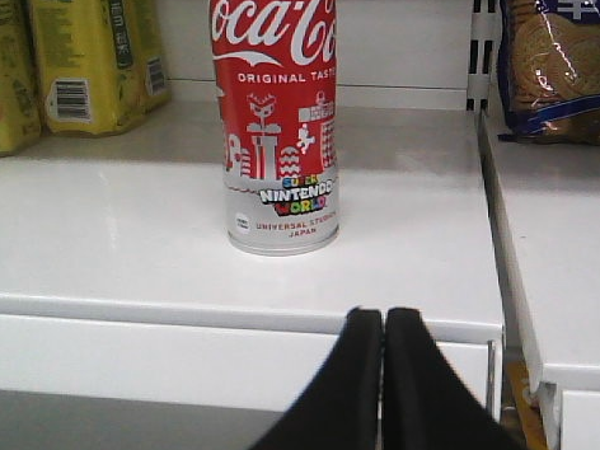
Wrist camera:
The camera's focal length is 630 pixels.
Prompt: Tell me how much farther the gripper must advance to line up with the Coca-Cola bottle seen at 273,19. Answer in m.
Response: Estimated 0.147 m.

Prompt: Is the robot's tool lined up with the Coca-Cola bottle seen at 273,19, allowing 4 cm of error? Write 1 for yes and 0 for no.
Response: 0

